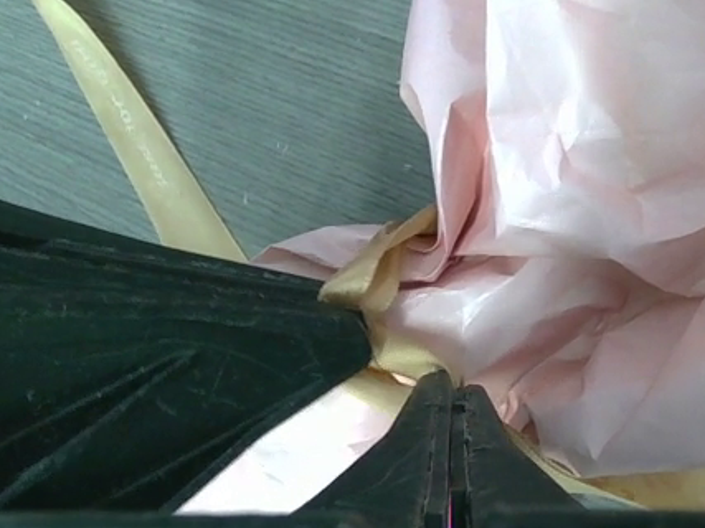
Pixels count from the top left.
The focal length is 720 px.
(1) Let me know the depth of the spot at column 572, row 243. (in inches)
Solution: About 5 in from the camera.
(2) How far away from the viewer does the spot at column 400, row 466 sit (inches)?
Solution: 4 in or so.
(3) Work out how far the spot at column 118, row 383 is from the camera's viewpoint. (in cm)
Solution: Maybe 13 cm.
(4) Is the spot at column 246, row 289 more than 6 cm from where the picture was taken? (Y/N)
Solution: Y
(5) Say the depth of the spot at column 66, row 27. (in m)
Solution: Looks like 0.27 m.
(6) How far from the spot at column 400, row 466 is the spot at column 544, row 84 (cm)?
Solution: The distance is about 7 cm.
